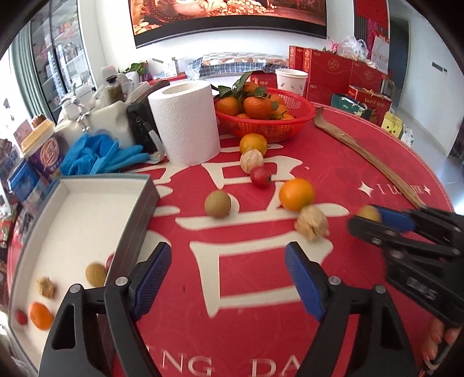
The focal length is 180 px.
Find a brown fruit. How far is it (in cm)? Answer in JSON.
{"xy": [96, 273], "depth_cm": 11.7}
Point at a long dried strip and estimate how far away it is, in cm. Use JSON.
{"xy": [368, 157], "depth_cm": 21.5}
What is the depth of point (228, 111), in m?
0.237
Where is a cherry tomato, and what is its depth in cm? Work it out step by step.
Pixel: (260, 177)
Endpoints: (256, 166), (265, 187)
Size in the image = sqrt((265 - 256)^2 + (187 - 166)^2) = 23 px
Physical size: about 2.4 cm
Depth = focal length * physical size / size in the image = 180 * 2.4 / 23 = 18.8 cm
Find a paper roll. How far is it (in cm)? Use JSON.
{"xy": [186, 122], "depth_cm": 18.6}
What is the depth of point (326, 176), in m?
0.203
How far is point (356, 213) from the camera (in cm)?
16.4
